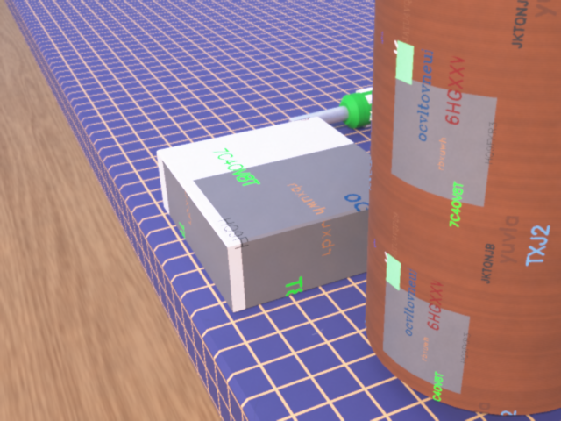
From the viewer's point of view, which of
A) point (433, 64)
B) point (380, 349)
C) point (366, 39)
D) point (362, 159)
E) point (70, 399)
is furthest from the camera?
point (70, 399)

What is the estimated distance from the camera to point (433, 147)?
158mm

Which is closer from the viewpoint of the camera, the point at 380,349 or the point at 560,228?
the point at 560,228

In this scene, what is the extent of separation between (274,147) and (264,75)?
0.173 metres

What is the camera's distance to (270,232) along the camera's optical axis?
228 millimetres

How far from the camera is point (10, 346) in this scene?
1324mm

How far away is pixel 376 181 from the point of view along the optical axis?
184 mm

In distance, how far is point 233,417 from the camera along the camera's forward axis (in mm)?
215

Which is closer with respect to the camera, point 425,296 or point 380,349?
point 425,296

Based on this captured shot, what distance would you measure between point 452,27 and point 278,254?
110mm

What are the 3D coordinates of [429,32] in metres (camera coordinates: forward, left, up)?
(0.147, -0.031, 0.037)

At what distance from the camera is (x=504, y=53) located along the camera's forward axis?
140mm

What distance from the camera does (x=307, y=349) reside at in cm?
21.9

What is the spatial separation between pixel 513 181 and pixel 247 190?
0.392 feet

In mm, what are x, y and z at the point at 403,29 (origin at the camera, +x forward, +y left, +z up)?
(154, -27, 40)

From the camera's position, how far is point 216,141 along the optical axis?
0.292 metres

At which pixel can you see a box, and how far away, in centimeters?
(271,208), 24.2 centimeters

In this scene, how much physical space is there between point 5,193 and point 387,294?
6.058 feet
